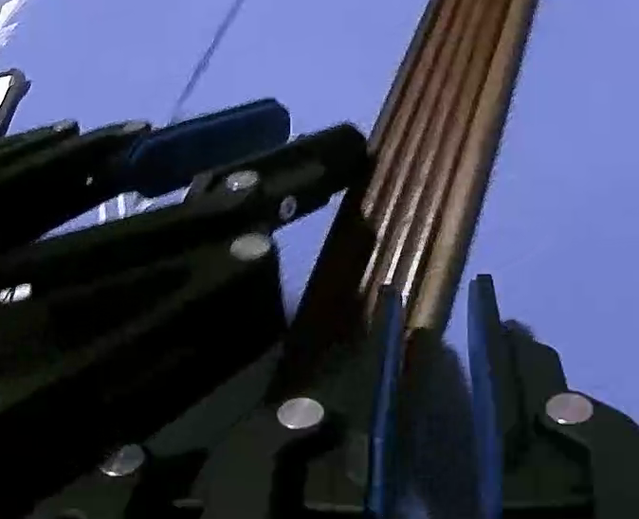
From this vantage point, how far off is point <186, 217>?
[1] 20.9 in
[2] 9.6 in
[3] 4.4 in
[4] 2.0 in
3
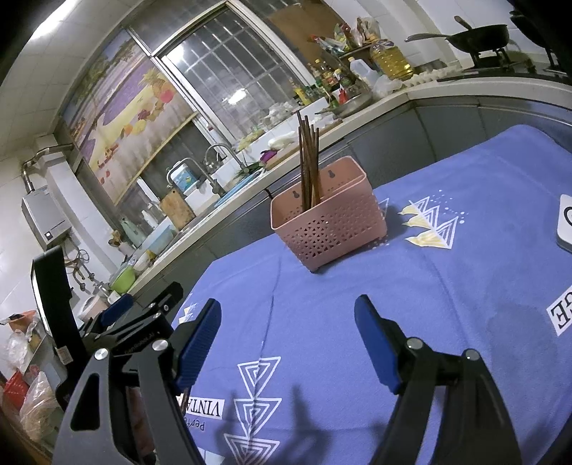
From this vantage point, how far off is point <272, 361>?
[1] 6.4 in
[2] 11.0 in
2
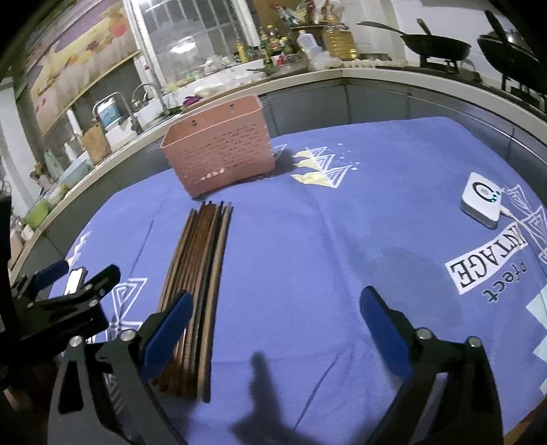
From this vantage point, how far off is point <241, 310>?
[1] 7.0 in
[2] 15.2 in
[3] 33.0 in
1
